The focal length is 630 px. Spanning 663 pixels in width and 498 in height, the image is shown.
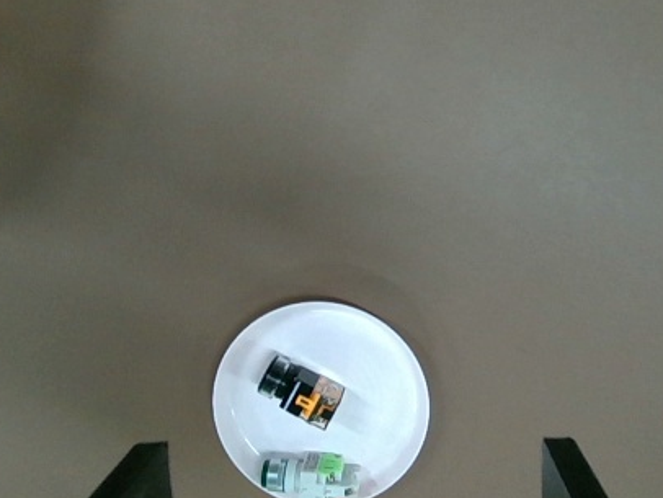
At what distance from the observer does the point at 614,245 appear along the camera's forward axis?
1.658 feet

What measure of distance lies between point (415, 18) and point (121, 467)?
17.20 inches

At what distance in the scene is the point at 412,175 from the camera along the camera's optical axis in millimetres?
518

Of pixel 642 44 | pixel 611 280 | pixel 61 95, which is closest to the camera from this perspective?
pixel 642 44

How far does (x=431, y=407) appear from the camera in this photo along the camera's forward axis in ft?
1.805

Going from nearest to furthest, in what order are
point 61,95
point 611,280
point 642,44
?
point 642,44 → point 611,280 → point 61,95

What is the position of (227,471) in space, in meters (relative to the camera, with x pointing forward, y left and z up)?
(0.585, 0.091, -0.198)

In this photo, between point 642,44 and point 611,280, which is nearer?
point 642,44

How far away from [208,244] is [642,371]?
0.386 metres

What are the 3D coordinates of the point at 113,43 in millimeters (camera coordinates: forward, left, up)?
(530, 177, 169)

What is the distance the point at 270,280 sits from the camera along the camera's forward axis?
549mm

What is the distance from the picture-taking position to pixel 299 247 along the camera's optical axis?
0.541 metres

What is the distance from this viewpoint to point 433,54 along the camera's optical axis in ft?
1.635

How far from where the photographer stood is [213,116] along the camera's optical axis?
0.530 metres

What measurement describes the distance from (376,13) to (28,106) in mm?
300

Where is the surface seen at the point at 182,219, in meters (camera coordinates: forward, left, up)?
(0.549, 0.125, 0.025)

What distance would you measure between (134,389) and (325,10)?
365 mm

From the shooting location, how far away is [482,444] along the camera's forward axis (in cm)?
55.0

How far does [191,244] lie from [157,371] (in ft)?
0.390

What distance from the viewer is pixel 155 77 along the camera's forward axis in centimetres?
53.1

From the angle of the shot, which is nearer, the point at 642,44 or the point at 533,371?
the point at 642,44

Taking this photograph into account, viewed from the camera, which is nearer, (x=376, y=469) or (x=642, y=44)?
(x=642, y=44)
